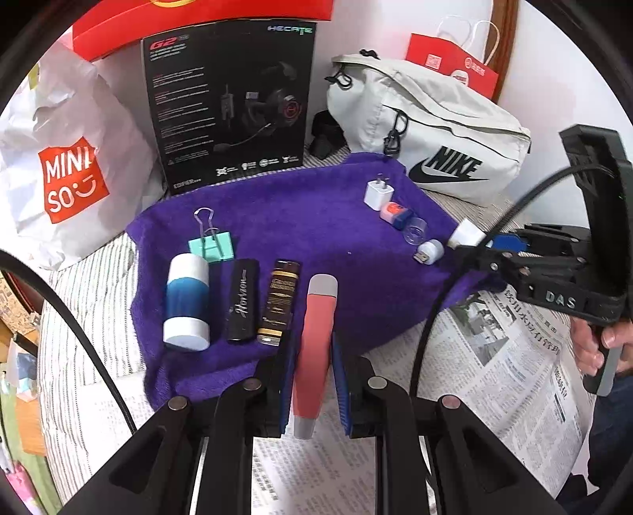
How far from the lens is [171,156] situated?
0.248 metres

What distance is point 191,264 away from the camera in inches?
7.14

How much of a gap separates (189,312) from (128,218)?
19.4 centimetres

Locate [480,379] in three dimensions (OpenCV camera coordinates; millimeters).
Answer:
(159, 98, 173)

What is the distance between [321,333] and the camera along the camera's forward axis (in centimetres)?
12.1

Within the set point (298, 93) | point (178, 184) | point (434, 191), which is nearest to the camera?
point (298, 93)

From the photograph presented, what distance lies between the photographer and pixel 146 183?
0.815 feet

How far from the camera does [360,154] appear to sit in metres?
0.313

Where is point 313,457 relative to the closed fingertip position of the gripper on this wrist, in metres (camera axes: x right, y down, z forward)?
(0.001, 0.093, 0.006)

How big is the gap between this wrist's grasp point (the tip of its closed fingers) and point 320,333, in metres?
0.012

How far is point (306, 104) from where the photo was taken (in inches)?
10.83

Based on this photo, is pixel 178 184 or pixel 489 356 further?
pixel 178 184

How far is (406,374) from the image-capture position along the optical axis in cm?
17.8

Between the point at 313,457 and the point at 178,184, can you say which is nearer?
the point at 313,457

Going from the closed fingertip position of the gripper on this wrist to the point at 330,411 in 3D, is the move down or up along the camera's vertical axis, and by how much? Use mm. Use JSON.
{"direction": "down", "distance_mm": 65}

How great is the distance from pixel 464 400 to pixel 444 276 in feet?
0.436

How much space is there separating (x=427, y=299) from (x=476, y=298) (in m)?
0.074

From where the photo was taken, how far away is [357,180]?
1.003ft

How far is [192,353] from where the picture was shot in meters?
0.166

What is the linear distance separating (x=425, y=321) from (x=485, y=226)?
239mm

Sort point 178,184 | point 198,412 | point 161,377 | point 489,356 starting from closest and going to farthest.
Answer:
point 198,412, point 161,377, point 489,356, point 178,184

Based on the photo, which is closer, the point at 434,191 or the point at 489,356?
the point at 489,356

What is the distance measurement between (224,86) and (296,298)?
10.23 inches

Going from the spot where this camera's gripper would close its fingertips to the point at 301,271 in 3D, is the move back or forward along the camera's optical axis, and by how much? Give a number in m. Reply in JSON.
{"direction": "forward", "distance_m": 0.096}

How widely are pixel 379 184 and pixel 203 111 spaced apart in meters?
0.240

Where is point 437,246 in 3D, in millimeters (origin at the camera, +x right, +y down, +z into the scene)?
(134, -31, 234)

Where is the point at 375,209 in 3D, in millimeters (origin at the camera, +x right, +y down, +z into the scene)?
(80, -84, 293)
